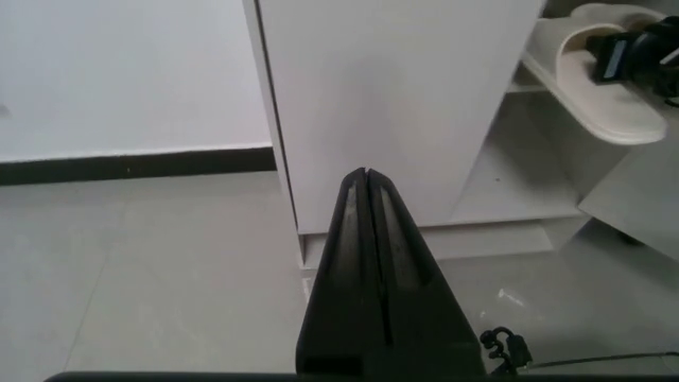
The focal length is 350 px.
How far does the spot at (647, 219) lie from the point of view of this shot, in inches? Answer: About 20.4 in.
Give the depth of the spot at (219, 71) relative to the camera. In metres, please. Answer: About 0.630 m.
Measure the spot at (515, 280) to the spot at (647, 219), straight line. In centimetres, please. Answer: About 23.0 cm.
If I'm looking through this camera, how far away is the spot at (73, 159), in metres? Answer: About 0.749 m.
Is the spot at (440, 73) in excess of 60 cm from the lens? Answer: No.
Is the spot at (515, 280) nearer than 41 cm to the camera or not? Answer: No.
